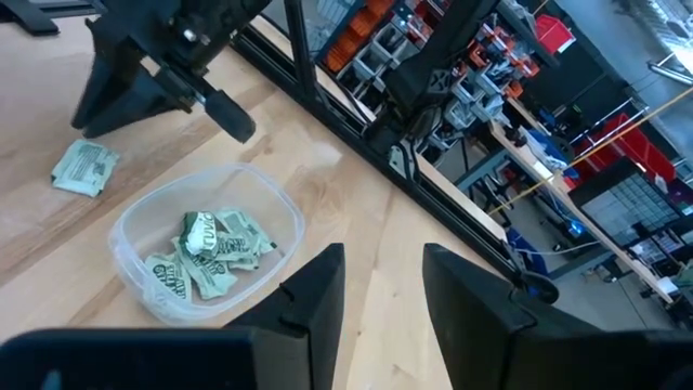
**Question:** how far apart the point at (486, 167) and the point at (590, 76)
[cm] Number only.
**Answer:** 272.7

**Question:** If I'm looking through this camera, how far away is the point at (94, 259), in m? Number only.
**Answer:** 0.230

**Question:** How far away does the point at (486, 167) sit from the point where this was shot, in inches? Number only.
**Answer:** 94.4

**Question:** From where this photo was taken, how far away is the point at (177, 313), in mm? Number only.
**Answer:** 206

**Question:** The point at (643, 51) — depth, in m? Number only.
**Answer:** 3.996

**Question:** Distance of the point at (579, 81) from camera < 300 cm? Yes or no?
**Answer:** No.

